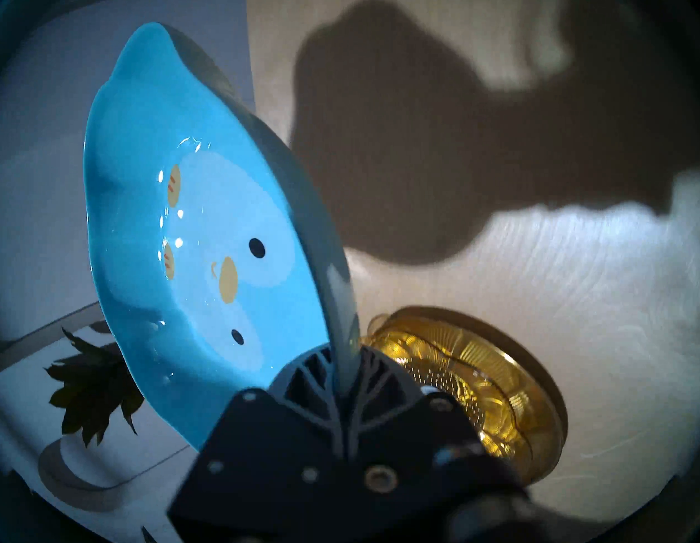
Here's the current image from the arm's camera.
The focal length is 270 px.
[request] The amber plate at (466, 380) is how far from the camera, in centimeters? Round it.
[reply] 24 centimeters.
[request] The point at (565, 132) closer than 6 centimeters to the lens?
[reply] No
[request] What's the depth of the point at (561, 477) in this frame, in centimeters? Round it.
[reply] Roughly 21 centimeters from the viewpoint.
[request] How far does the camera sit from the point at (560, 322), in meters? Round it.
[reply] Approximately 0.18 meters.
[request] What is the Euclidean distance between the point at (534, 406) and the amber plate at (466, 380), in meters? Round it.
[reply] Close to 0.06 meters.
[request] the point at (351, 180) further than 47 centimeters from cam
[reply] No
